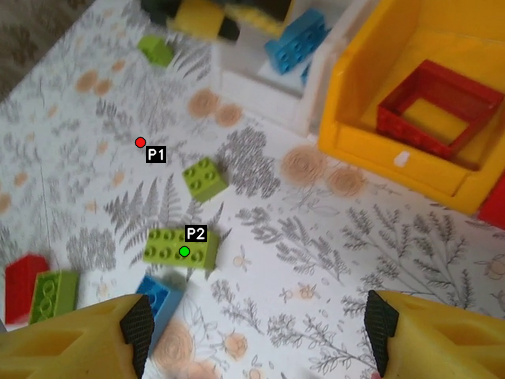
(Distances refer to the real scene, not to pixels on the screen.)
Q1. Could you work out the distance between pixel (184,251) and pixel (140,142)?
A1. Roughly 16.4 centimeters.

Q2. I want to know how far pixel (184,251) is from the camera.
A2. Roughly 26.5 centimeters.

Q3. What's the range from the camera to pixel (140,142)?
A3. Roughly 36.2 centimeters.

